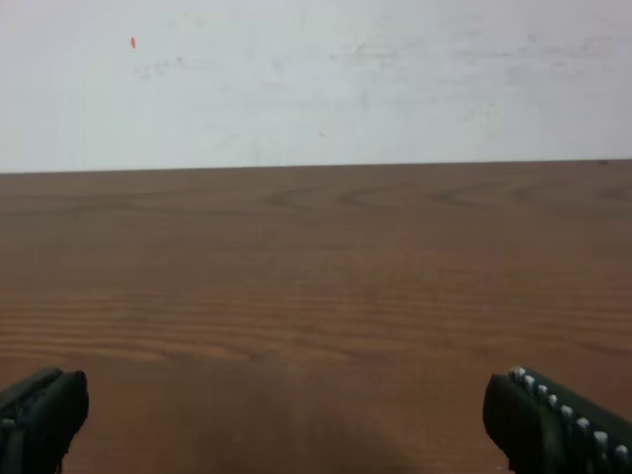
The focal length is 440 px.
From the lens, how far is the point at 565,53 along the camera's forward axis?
0.554 metres

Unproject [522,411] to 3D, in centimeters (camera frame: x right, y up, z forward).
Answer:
(4.1, -3.5, 9.0)

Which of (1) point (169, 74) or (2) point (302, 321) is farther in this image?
(1) point (169, 74)

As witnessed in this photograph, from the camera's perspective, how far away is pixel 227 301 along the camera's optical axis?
14.61 inches

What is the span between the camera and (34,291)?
38.0 centimetres

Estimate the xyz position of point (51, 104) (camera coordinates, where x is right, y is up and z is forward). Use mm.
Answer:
(-348, 174, 557)

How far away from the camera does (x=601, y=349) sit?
1.082ft

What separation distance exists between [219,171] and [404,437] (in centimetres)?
43.6

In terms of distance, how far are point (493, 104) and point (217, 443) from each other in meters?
0.520

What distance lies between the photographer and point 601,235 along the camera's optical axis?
460mm

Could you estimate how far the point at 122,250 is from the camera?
0.436 m

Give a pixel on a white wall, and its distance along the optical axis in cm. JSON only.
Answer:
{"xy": [299, 73], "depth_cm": 55.1}

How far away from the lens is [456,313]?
0.361 metres

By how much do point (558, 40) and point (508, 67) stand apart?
0.202 feet

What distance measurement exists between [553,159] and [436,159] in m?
0.160

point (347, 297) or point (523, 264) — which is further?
point (523, 264)

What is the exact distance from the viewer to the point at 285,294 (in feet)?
1.243

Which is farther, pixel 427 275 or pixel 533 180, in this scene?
pixel 533 180
